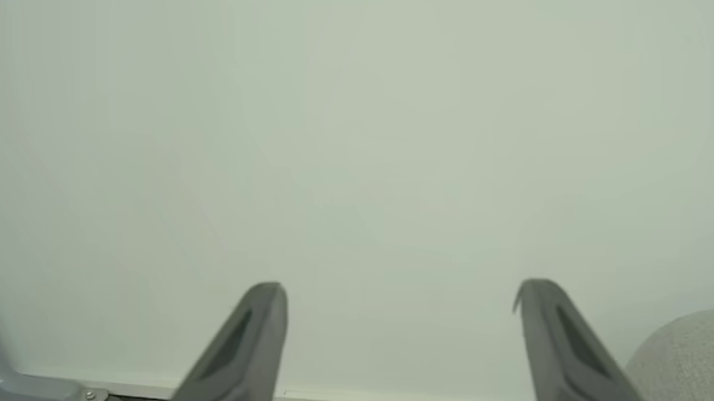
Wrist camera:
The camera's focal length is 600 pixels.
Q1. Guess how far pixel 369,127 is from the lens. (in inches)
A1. 24.6 inches

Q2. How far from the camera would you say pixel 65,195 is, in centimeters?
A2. 74.0 centimeters

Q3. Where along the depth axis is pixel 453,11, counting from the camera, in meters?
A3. 0.564 meters

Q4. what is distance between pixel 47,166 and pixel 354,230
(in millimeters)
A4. 379 millimeters

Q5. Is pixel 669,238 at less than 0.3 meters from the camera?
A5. no

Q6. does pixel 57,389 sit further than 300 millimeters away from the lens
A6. yes

